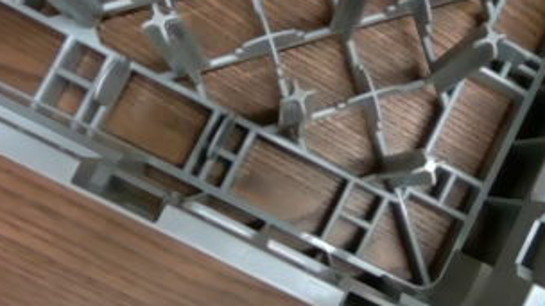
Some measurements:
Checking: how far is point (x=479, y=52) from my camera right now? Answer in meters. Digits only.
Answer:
0.223
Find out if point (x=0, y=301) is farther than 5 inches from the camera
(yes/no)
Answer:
yes
